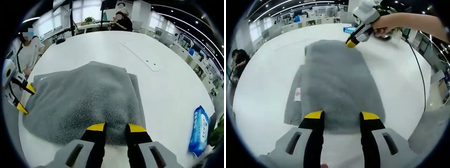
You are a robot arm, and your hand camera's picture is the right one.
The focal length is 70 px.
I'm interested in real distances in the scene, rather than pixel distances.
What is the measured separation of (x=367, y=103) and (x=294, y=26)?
273.1 cm

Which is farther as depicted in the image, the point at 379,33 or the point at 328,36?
the point at 328,36

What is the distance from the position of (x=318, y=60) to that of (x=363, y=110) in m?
0.163

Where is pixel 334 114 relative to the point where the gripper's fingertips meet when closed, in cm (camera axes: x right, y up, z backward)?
(-0.8, -0.3, 1.2)

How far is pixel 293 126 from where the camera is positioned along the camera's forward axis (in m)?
0.098

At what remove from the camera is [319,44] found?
224mm

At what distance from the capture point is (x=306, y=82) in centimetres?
14.6

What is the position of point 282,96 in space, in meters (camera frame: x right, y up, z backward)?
(-0.137, -0.037, -0.132)

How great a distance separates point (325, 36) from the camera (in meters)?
0.378

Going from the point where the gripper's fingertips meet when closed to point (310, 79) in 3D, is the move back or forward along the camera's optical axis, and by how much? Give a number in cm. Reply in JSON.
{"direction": "forward", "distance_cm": 2.5}

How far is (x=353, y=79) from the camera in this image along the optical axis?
170 mm

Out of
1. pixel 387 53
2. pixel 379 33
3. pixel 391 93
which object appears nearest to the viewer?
pixel 391 93

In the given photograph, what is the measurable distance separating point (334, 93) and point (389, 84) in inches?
6.10

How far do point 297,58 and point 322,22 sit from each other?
2.553 m

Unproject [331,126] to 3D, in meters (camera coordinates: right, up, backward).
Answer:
(-0.015, -0.072, -0.103)

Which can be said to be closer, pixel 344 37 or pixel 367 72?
pixel 367 72

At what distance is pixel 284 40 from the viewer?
0.391 meters

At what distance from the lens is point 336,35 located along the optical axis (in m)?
0.388

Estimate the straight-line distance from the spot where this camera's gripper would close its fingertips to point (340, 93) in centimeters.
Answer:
3.0

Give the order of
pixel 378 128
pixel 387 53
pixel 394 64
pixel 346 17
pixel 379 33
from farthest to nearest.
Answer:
pixel 346 17, pixel 387 53, pixel 394 64, pixel 379 33, pixel 378 128

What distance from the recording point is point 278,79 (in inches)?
6.36

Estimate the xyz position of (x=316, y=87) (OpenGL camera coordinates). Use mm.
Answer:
(-47, -12, -140)

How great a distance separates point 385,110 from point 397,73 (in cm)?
16.7

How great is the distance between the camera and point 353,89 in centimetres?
15.4

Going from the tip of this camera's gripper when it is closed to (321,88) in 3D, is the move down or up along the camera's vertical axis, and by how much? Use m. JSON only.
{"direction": "up", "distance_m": 0.037}

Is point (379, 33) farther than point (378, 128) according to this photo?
Yes

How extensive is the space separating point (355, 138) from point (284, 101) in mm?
162
